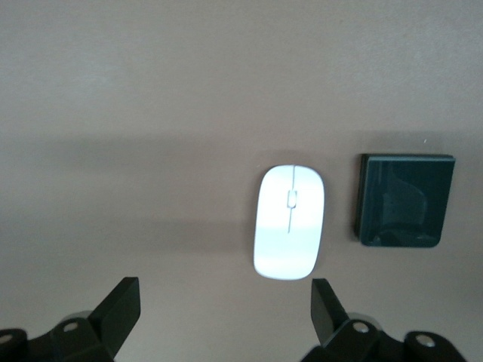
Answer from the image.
1. Robot gripper question: is the glossy black phone within 0.12 m of the fingertips in a straight line?
(A) Yes
(B) No
B
2. Should the gripper translate right or left in the image frame to decrease separation from the white oval mouse?
(A) left
(B) right
B
3. If the gripper moves 0.17 m straight forward, do its fingertips overshoot the position level with the white oval mouse?
(A) Yes
(B) No
A
